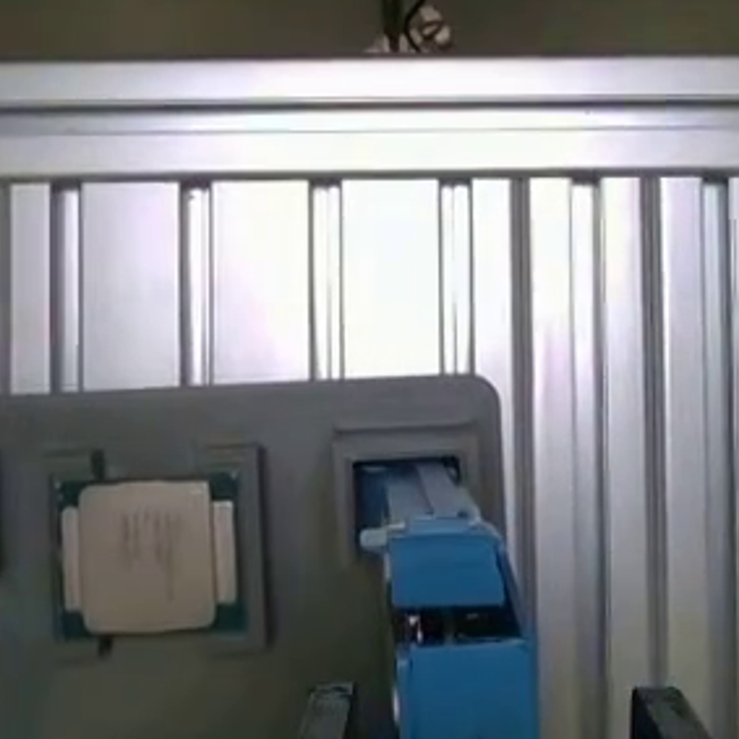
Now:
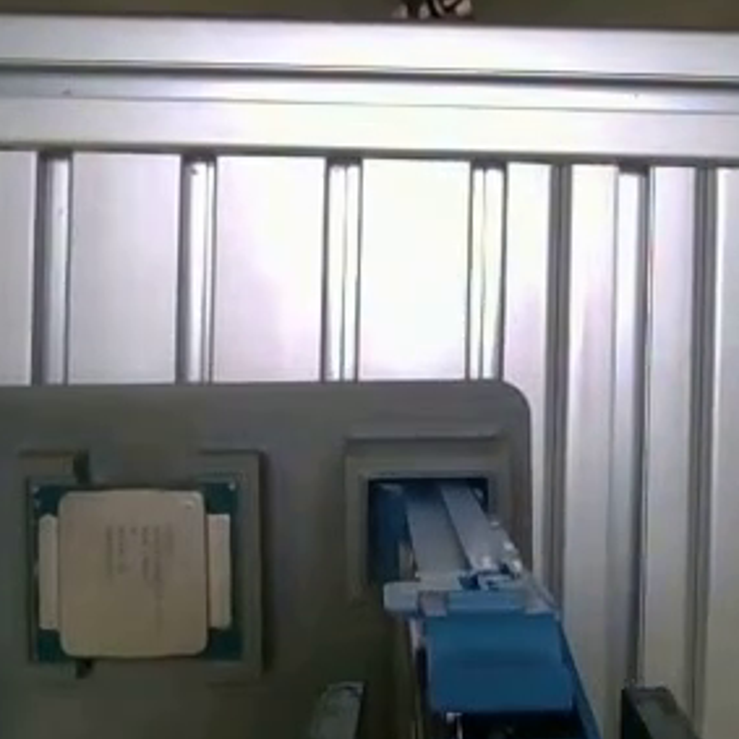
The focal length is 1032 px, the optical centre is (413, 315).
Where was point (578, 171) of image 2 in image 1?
[535, 184]
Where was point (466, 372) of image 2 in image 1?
[440, 368]
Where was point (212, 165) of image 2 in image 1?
[207, 191]
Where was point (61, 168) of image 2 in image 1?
[71, 197]
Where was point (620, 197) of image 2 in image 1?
[574, 206]
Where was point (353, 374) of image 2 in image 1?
[339, 373]
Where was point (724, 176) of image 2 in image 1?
[667, 184]
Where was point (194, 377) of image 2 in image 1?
[196, 380]
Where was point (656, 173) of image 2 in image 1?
[606, 184]
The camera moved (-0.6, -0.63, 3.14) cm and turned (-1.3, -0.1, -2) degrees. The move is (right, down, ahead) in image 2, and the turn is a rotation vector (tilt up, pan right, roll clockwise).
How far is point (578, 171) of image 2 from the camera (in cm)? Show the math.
Same point in image 1: (535, 184)
Lens distortion: small
Without the rotation = (535, 184) rotated by (1.3, 0.1, 2) degrees = (542, 164)
Parallax in x = 542 - 578 = -36 px
Pixels from centre = 542 - 413 = 129 px
Depth = (focal length × move right - pixels from centre × move ahead) / parallax = (1032 × (-0.6) - 129 × 3.14) / (-36) = (-619.2 - 405.06) / (-36) = -1024.26 / (-36) = 28.5 cm
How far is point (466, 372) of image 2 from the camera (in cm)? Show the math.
Same point in image 1: (440, 368)
Lens distortion: small
Without the rotation = (440, 368) rotated by (1.3, 0.1, 2) degrees = (440, 345)
Parallax in y = 345 - 372 = -27 px
Pixels from centre = 345 - 315 = 30 px
Depth = (focal length × move down - pixels from centre × move ahead) / parallax = (1032 × (-0.63) - 30 × 3.14) / (-27) = (-650.16 - 94.2) / (-27) = -744.36 / (-27) = 27.6 cm
